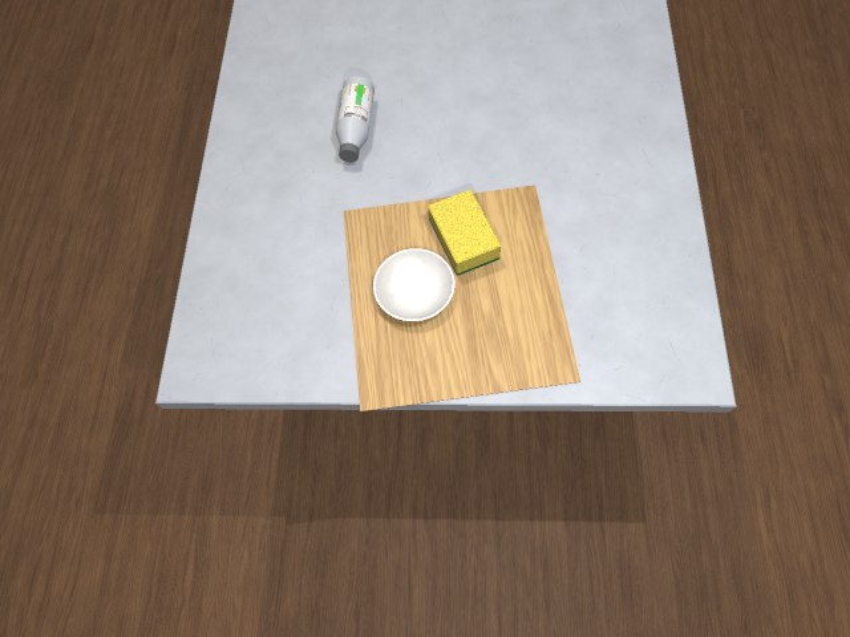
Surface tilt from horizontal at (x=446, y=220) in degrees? 0
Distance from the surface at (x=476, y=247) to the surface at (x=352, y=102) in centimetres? 31
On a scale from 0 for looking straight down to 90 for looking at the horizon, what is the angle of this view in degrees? 25
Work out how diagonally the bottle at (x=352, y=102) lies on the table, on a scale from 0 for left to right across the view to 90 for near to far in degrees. 86
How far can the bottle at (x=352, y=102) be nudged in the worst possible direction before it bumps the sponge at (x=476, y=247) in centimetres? 15
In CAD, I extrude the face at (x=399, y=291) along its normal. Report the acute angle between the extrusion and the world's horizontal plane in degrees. 89
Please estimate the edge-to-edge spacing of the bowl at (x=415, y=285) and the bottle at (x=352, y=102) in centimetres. 18
